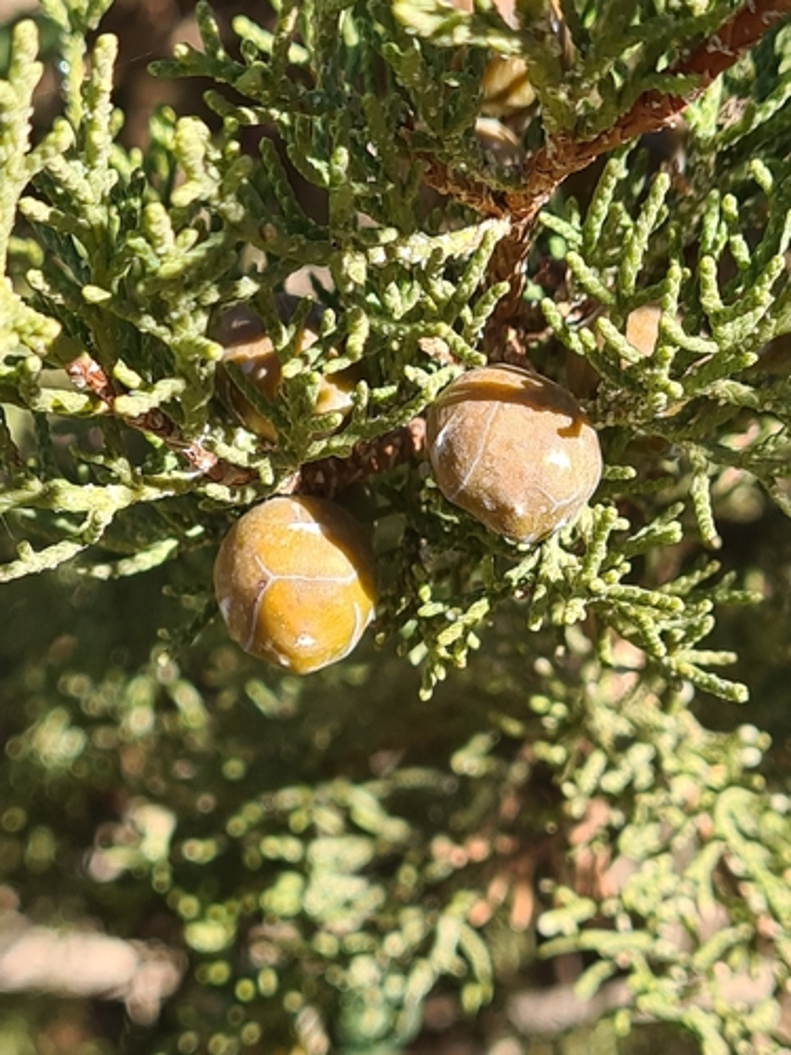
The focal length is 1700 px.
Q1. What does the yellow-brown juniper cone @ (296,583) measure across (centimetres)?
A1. Probably around 1.0cm.

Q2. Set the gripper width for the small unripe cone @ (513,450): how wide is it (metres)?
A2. Maybe 0.010m.

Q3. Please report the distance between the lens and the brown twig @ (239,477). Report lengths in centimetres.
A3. The camera is 10.5cm from the brown twig @ (239,477).

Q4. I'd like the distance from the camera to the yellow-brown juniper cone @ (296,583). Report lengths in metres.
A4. 0.101m from the camera.

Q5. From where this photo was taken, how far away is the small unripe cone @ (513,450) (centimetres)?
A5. I'd estimate 9.4cm.

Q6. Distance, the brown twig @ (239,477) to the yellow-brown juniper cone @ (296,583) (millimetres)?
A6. It comes to 8mm.

